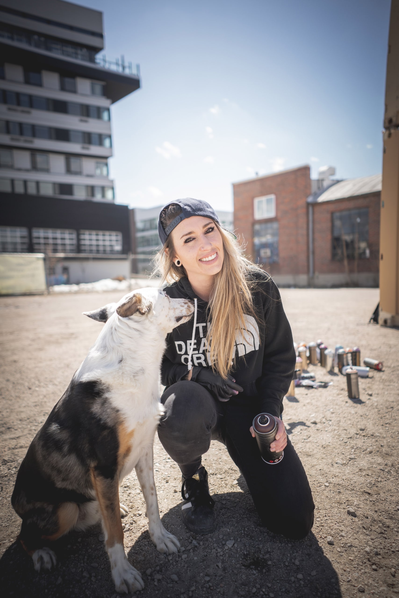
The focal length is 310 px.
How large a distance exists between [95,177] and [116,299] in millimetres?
26404

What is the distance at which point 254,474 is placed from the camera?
6.58 ft

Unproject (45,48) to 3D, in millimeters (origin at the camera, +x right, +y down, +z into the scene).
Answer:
(-17904, -29237, 36375)

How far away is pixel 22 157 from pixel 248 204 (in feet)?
82.8

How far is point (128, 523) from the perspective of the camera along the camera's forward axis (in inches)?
83.7

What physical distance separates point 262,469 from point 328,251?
24.1 m

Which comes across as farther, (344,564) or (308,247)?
(308,247)

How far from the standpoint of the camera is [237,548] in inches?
72.9

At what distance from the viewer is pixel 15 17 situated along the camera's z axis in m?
34.6

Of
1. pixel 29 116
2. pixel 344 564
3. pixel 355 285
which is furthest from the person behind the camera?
pixel 29 116

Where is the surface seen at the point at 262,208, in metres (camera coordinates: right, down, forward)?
(5.39, -7.81, 26.89)

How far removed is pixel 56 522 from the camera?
1.76m

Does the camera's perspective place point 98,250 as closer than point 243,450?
No

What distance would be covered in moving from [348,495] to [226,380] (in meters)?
1.15

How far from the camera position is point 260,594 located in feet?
5.15

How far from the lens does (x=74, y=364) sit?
5.66m

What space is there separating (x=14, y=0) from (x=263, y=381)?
52.2 m

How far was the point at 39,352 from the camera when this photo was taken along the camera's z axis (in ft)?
22.0

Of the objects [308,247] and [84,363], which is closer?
[84,363]

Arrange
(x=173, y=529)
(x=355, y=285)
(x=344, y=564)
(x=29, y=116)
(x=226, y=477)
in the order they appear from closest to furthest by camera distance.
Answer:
(x=344, y=564), (x=173, y=529), (x=226, y=477), (x=355, y=285), (x=29, y=116)

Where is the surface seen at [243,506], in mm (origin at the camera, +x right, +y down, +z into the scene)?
(313, 1461, 2201)

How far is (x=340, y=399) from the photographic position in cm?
377

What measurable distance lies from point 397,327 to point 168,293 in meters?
6.71
